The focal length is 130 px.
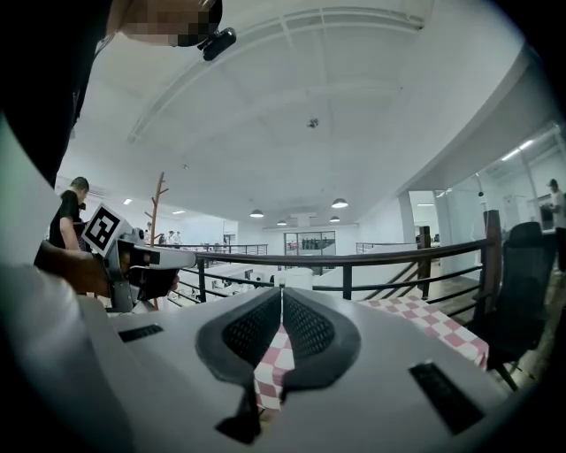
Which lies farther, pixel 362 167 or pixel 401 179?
pixel 362 167

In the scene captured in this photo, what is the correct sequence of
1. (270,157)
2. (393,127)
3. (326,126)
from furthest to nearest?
(270,157)
(326,126)
(393,127)

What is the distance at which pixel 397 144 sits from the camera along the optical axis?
189.5 cm

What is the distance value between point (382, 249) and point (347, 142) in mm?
2711

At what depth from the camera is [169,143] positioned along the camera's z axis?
2.50 metres

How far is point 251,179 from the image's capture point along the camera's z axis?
15.230 feet

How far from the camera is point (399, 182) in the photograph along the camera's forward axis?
2193mm

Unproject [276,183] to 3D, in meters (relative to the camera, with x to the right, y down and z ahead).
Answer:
(-0.284, -1.569, 4.991)

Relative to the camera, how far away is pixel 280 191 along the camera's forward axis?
5.54 m

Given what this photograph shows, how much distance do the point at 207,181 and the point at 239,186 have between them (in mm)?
1215

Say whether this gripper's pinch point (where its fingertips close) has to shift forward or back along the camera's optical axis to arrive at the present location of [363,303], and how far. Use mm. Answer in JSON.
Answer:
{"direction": "forward", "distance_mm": 573}

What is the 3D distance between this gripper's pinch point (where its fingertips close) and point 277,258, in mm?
932

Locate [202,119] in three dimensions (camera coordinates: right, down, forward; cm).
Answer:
(-174.0, -225.4, 217.7)

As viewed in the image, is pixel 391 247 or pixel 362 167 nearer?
pixel 391 247

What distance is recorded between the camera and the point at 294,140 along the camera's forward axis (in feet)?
9.94

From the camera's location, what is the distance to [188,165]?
340.2cm

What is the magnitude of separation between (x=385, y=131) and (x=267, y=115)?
254.6 centimetres

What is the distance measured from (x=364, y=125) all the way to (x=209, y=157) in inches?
163.77

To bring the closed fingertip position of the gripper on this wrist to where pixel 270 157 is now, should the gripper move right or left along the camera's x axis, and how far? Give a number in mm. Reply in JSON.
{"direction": "left", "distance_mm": 392}

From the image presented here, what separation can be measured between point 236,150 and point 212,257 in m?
3.20

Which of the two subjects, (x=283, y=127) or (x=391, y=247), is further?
(x=283, y=127)

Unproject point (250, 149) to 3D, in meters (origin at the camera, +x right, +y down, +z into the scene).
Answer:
(-0.903, -2.039, 3.324)

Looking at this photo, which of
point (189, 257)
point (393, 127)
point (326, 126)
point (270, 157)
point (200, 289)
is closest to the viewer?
point (189, 257)

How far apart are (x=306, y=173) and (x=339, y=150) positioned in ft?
4.49

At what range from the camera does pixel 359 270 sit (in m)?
2.13

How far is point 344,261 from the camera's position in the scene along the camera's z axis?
33.52 inches

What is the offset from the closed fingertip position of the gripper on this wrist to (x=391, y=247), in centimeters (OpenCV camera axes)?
(192.4, 35.5, 188.2)
